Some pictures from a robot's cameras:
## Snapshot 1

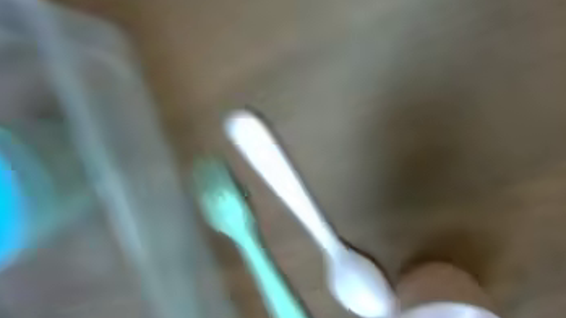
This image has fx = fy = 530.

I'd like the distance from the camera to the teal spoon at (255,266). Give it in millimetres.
Roughly 347 mm.
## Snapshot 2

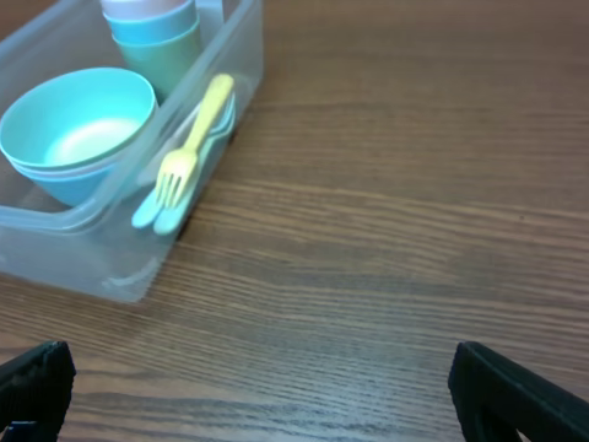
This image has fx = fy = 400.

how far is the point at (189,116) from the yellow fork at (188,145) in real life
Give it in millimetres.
Roughly 21 mm.
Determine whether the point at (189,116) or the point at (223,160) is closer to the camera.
The point at (189,116).
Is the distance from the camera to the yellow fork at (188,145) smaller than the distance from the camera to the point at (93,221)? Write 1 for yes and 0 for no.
0
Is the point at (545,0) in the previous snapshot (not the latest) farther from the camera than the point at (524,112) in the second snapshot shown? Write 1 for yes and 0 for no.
0
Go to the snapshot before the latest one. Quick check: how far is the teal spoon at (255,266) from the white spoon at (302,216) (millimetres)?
Roughly 46 mm.
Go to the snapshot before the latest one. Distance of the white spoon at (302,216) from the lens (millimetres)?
Roughly 337 mm.
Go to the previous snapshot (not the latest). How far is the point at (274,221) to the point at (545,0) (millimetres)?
Roughly 211 mm.
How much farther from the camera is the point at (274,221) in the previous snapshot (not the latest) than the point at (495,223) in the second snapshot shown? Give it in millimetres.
55 mm.
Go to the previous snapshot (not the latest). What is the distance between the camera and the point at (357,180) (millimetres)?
Roughly 328 mm.
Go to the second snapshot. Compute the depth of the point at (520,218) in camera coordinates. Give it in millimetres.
Roughly 290 mm.
